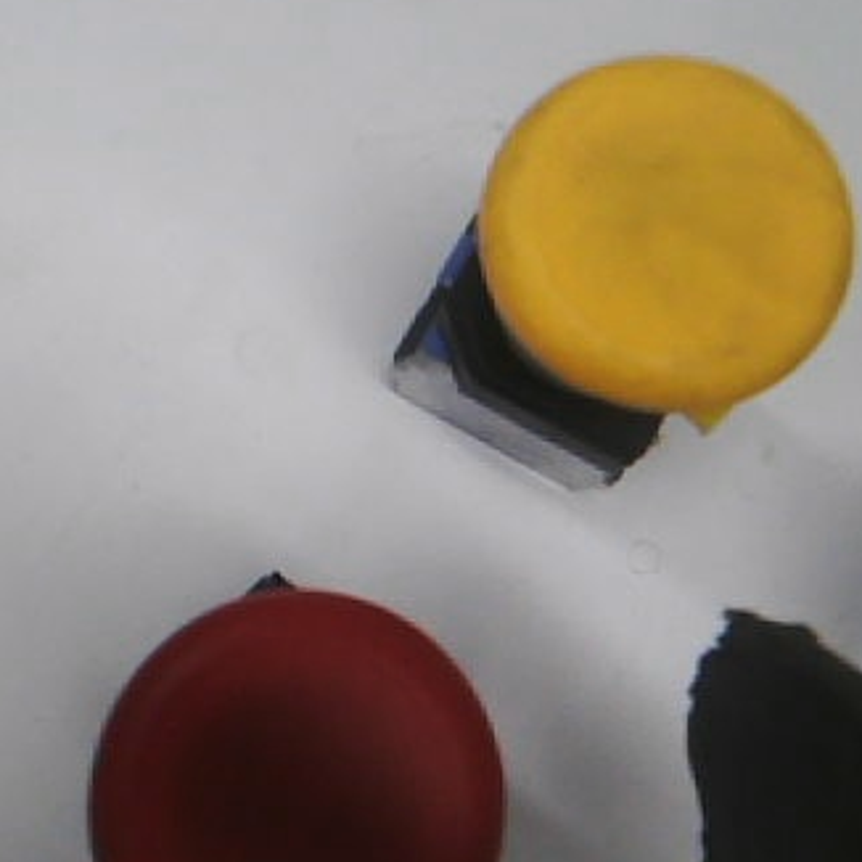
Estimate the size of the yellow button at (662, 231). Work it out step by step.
True size ~ 3.7 cm
Edge pixels: (489, 174), (843, 292)
Size in pixels = sqrt((843 - 489)**2 + (292 - 174)**2) = 373 px
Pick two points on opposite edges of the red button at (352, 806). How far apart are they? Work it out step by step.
True size ~ 3.8 cm
Edge pixels: (91, 806), (503, 806)
Size in pixels = 503 - 91 = 412 px
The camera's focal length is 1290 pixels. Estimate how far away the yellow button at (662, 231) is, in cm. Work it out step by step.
Distance = focal length * true size / size in pixels = 1290 * 3.7 / 373 = 12.8 cm
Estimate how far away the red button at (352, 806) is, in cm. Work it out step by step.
Distance = focal length * true size / size in pixels = 1290 * 3.8 / 412 = 11.9 cm
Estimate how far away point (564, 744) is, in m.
0.194
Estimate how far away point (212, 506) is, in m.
0.198
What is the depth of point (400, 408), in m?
0.202
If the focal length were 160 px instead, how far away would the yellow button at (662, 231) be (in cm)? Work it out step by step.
Distance = focal length * true size / size in pixels = 160 * 3.7 / 373 = 1.6 cm
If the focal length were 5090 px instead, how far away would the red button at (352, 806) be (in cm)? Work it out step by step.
Distance = focal length * true size / size in pixels = 5090 * 3.8 / 412 = 46.9 cm
